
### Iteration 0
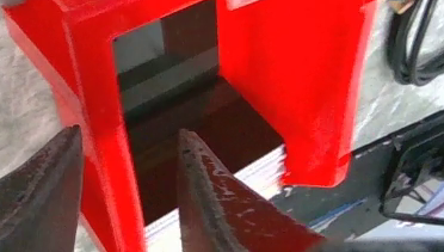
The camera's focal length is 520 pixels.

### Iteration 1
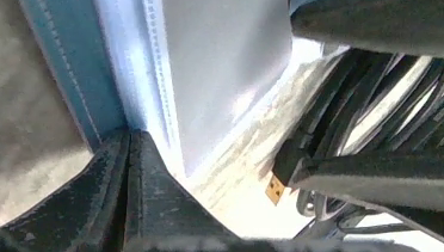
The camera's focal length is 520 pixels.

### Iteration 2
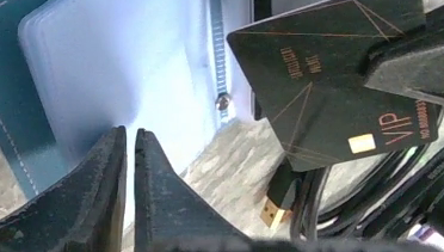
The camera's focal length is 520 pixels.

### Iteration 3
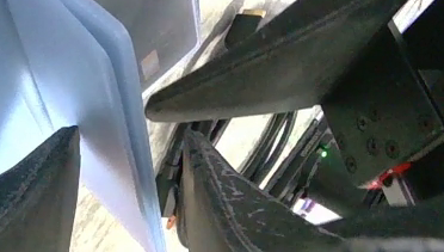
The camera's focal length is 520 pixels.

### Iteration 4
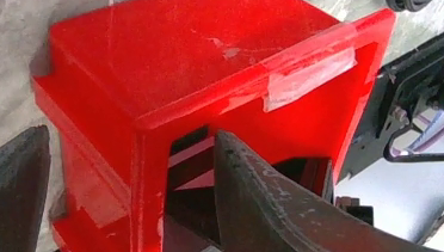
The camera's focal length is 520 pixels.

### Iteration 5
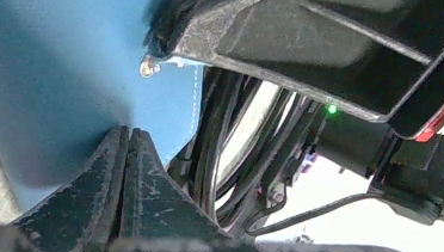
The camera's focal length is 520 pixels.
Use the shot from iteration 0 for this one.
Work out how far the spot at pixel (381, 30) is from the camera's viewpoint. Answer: The depth is 37.1 cm.
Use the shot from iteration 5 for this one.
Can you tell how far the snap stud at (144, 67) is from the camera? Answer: 13.7 cm or so.
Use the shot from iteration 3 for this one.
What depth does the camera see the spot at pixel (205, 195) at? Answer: 9.7 cm, roughly.
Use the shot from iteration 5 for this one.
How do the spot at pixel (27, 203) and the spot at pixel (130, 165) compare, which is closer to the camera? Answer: the spot at pixel (130, 165)
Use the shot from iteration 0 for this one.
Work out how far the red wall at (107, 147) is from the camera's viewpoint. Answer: The depth is 14.8 cm.
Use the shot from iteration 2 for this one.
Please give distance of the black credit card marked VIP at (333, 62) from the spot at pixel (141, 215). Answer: Roughly 9.9 cm.
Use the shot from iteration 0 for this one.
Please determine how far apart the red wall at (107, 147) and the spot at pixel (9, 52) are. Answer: Approximately 8.1 cm.
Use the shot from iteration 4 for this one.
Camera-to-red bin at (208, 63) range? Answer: Maybe 17.4 cm.
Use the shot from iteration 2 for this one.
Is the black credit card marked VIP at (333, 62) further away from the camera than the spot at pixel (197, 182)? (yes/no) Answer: No.
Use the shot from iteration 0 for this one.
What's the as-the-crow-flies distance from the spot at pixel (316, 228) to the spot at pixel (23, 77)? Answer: I'd say 33.4 cm.
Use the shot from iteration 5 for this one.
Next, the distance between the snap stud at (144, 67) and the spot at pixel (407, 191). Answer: Roughly 35.4 cm in a straight line.
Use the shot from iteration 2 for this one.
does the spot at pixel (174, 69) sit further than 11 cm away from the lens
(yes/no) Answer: Yes.
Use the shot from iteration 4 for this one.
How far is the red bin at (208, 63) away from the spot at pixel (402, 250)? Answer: I'd say 11.3 cm.
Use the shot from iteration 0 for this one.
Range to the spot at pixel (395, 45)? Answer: Maybe 36.8 cm.
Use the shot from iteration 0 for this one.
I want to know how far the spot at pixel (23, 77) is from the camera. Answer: About 20.8 cm from the camera.
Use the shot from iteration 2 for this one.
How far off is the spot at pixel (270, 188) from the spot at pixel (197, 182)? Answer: It's about 5.7 cm.
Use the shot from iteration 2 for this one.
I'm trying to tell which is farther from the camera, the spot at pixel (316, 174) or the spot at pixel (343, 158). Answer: It's the spot at pixel (316, 174).
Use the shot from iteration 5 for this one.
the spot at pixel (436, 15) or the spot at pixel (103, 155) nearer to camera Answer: That's the spot at pixel (103, 155).
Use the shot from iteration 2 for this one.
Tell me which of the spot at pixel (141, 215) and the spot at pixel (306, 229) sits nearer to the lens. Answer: The spot at pixel (141, 215) is in front.
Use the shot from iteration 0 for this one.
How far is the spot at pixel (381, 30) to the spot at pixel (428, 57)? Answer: Around 9.1 cm.
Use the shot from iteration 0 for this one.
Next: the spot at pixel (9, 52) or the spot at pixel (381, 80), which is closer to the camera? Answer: The spot at pixel (9, 52), I think.
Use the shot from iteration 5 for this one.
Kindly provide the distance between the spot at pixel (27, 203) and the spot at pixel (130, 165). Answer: I'd say 5.5 cm.
